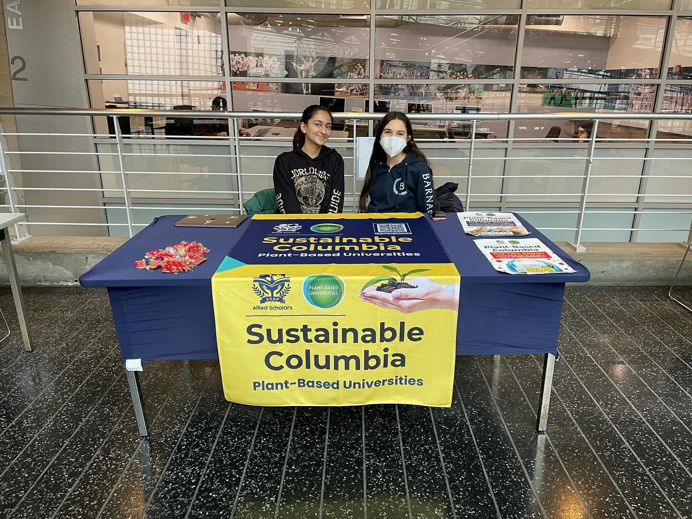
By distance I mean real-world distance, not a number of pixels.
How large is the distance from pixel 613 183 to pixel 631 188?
22 cm

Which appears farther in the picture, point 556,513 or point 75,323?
point 75,323

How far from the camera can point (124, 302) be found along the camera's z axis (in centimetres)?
197

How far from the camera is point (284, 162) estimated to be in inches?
119

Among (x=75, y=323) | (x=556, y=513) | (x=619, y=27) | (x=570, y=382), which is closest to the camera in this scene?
(x=556, y=513)

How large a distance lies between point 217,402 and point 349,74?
3833mm

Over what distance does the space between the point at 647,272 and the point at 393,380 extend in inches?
109

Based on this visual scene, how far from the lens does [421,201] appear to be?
2859mm

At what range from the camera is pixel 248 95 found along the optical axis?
5.15 meters

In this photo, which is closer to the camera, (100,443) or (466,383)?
(100,443)

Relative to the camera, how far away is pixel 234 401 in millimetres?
2186

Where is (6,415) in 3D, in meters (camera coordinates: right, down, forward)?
(-1.62, 0.74, 2.36)

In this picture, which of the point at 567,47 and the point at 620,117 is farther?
the point at 567,47

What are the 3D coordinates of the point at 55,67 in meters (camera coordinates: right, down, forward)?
(-2.96, -1.95, 5.03)

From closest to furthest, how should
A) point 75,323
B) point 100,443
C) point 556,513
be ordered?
1. point 556,513
2. point 100,443
3. point 75,323

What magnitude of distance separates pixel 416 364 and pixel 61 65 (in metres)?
4.99

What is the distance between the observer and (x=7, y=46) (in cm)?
491

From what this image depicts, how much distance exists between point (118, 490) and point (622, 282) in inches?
144

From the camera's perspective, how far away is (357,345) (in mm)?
1960

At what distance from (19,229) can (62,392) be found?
211 centimetres

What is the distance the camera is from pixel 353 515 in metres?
1.79

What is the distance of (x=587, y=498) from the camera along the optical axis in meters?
1.86

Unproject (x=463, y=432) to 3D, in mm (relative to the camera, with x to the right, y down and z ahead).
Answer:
(532, 785, 2236)
